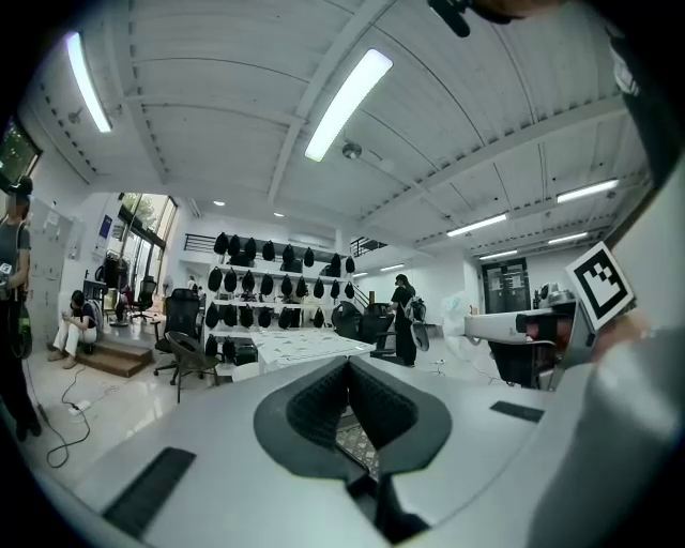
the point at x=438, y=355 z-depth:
2.72 m.
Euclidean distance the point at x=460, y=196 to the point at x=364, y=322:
2.62 m.
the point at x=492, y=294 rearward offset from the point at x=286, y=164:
2.58 m.
